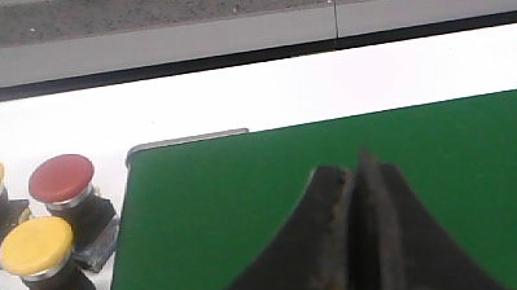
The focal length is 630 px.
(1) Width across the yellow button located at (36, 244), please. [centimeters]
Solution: About 4 centimeters
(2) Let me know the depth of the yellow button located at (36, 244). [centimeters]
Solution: About 35 centimeters
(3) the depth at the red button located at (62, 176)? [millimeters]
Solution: About 395 millimeters
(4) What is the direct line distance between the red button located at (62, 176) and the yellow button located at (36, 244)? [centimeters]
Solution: About 5 centimeters
